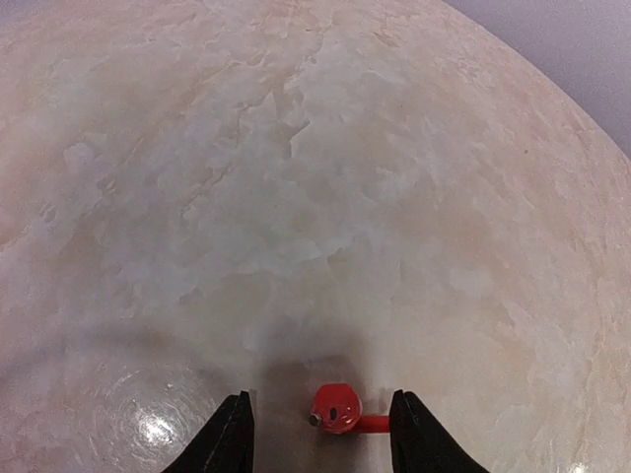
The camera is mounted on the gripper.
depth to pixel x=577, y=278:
16.5cm
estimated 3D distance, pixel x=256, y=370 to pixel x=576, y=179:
25.9cm
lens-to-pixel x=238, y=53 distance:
18.3cm
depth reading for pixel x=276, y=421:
10.2cm
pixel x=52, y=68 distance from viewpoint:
14.9cm
